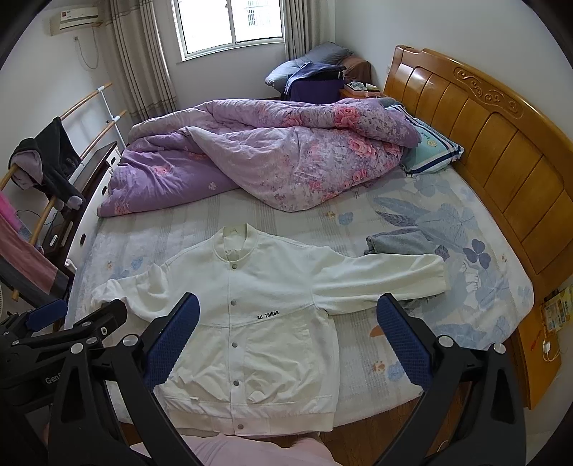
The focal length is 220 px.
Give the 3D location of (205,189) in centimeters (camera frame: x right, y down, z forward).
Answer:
(-35.1, -19.0, 89.8)

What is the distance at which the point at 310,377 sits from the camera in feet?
1.564

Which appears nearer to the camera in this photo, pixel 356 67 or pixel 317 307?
pixel 317 307

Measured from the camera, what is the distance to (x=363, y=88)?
171.1 centimetres

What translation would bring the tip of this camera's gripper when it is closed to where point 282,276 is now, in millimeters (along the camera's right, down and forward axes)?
(-15, 97, 540)

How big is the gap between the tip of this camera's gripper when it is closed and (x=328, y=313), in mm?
498

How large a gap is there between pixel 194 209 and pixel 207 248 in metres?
0.248

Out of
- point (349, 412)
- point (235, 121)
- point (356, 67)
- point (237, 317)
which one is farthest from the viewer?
point (356, 67)

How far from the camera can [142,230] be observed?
834mm

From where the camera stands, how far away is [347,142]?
33.22 inches

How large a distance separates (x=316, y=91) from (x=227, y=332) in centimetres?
213.6

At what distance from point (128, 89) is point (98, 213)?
2.609m

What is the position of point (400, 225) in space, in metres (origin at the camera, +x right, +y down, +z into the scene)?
(0.444, -0.031, 0.780)

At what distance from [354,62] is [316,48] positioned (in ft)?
2.164

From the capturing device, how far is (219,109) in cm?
119.9

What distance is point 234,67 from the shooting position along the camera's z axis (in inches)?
92.87

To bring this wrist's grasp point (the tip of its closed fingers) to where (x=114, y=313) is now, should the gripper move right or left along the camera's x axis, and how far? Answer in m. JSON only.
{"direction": "left", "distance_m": 0.121}

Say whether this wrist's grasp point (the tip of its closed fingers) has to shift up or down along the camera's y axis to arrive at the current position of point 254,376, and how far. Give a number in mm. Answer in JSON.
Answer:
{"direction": "down", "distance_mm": 341}

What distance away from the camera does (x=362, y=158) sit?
81.9 cm

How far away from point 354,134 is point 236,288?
2.546 ft

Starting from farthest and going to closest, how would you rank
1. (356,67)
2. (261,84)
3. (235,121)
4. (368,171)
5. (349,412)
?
(261,84)
(356,67)
(235,121)
(368,171)
(349,412)

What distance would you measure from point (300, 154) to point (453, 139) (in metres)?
0.920

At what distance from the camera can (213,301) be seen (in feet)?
2.057

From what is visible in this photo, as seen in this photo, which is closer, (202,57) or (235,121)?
(235,121)

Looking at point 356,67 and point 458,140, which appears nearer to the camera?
point 458,140

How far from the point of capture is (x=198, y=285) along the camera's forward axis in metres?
0.664

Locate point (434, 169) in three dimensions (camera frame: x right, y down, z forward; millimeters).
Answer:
(772, -333, 929)
